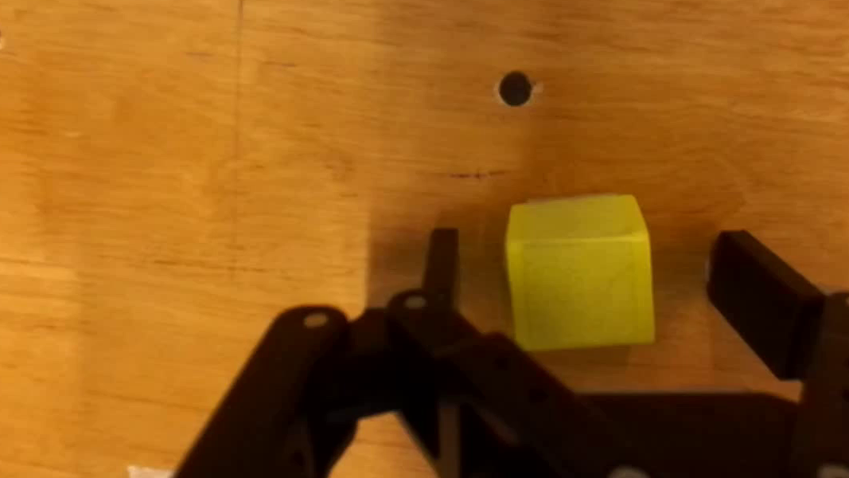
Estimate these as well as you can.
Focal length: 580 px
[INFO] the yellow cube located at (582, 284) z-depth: 14.9 cm
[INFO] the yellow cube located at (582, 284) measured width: 3.6 cm
